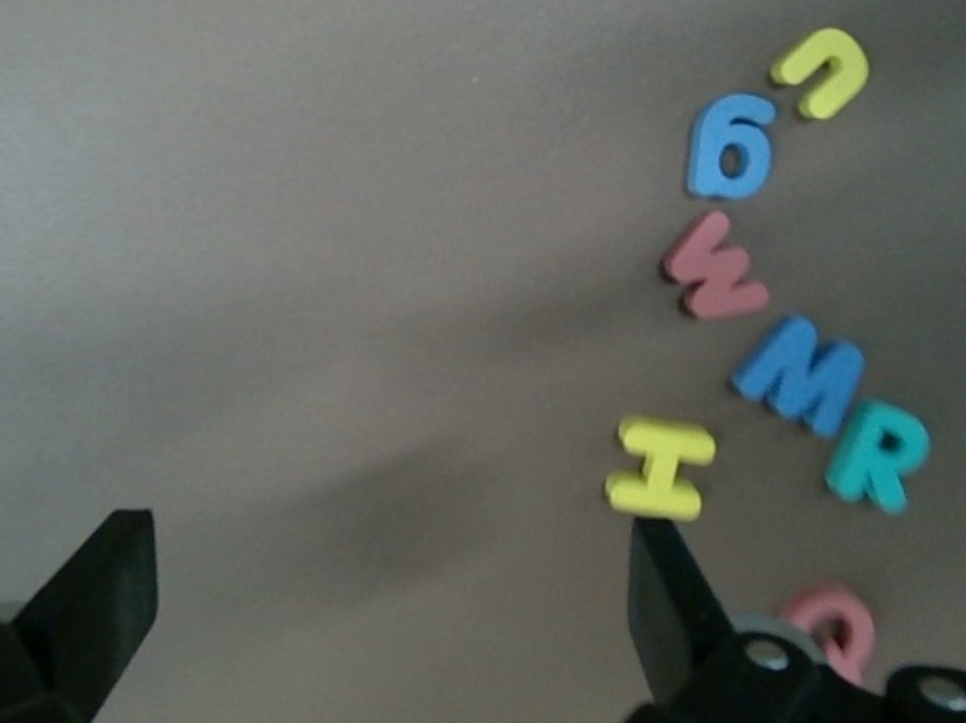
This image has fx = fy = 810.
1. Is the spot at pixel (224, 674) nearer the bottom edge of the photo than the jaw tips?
yes
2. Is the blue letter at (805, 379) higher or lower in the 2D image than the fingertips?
higher
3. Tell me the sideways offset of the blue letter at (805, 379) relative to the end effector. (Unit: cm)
12.9 to the right
